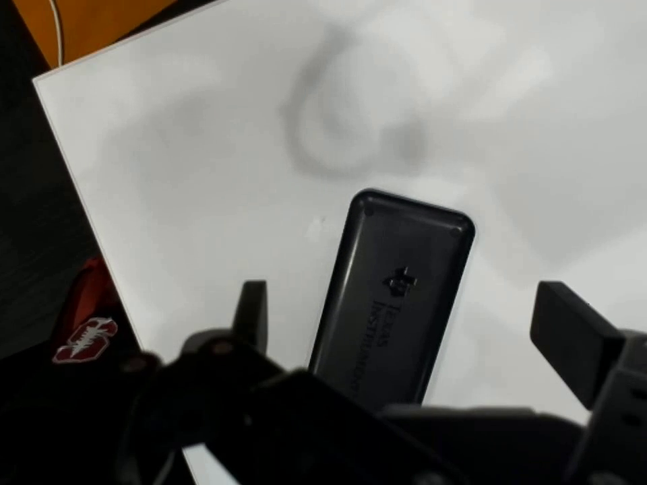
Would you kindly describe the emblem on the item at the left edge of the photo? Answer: It is a red and white emblem that looks like a block letter S with a tree on it.
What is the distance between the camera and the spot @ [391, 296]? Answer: 34.3 cm
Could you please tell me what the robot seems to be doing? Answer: The gripper seems to be lining up to pick up the dark object between its fingers.
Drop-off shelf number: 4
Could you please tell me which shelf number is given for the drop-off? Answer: The drop-off shelf number is 4.
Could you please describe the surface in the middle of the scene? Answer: It is a smooth, white, flat surface with soft shadows and reflections on it.
